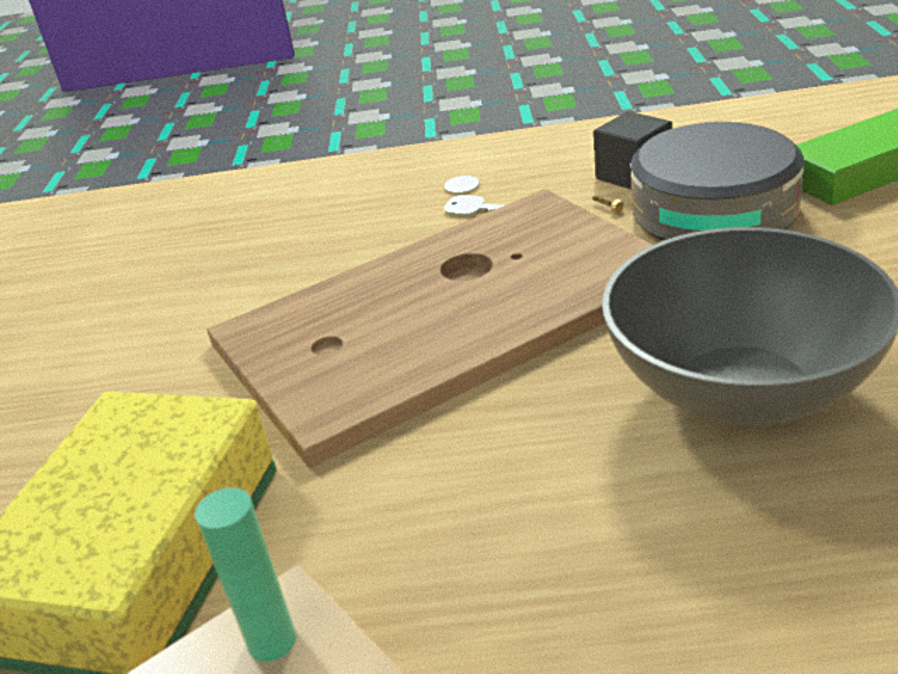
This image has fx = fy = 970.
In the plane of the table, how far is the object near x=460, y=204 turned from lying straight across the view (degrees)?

24

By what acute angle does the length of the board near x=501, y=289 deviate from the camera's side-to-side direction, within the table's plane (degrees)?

32

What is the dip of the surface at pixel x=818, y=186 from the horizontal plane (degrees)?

90

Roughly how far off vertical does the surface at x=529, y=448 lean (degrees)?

90

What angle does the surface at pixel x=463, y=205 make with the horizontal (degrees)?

1

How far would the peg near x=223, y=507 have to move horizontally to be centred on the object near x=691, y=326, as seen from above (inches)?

8

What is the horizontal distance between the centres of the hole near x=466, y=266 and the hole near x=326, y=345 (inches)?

3

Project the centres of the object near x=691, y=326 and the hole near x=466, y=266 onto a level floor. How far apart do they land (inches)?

6

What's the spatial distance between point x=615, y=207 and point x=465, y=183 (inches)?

4

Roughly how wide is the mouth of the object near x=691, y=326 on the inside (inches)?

4

